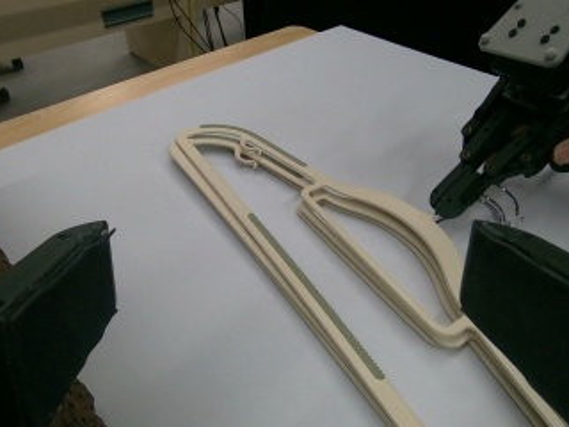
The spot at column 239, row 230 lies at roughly 304 millimetres from the camera.
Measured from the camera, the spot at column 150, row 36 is 1809 millimetres away.
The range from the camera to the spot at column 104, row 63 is 1878 millimetres.
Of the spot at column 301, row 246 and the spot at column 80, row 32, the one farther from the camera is the spot at column 80, row 32.
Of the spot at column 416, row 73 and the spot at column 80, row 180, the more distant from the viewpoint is the spot at column 416, row 73.
